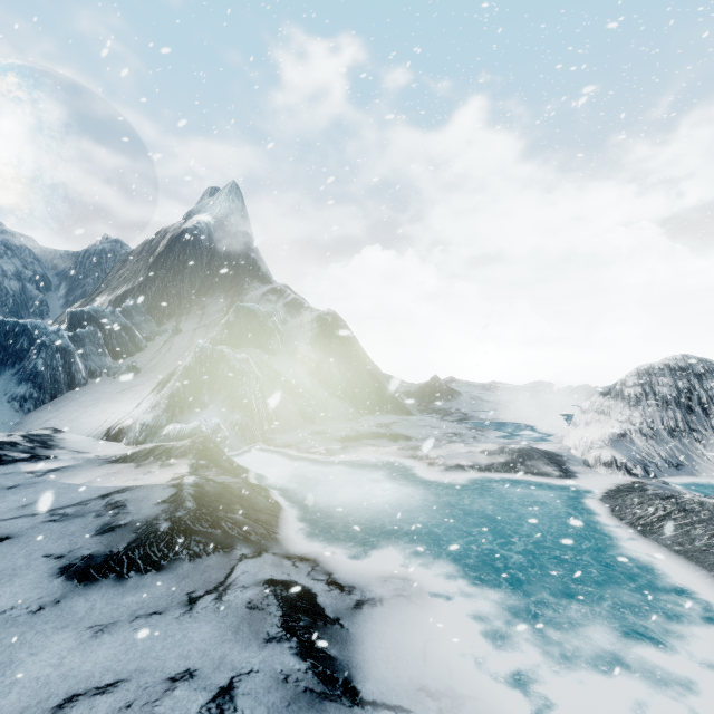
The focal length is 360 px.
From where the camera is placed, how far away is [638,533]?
8969 mm

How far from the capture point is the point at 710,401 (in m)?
16.9

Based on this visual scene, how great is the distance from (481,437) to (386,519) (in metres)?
13.9

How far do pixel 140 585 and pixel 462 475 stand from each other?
1131cm

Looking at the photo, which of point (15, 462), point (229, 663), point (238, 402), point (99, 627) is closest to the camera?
point (229, 663)

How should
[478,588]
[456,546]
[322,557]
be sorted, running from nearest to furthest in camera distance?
[478,588] < [322,557] < [456,546]

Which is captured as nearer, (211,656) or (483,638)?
(211,656)

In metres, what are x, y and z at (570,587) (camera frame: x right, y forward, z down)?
(4.30, 7.19, 4.64)

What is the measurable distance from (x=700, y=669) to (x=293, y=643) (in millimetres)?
5839

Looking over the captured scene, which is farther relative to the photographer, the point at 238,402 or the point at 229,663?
the point at 238,402

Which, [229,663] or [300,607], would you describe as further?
[300,607]

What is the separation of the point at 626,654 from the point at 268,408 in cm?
2100

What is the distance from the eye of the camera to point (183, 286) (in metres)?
42.2

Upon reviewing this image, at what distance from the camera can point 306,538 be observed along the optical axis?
8953mm

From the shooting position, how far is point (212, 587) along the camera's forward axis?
6320 millimetres

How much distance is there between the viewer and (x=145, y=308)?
3909 cm

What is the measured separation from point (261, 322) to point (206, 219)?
29075 millimetres

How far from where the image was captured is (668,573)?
24.6 feet

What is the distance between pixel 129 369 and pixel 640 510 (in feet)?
105

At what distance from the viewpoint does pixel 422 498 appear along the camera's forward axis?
1232 cm

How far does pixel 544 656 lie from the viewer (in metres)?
5.37

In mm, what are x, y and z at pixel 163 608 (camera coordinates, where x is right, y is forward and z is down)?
(-3141, 5793, 4082)

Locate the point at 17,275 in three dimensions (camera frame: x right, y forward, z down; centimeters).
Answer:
(-5733, 6025, -1384)
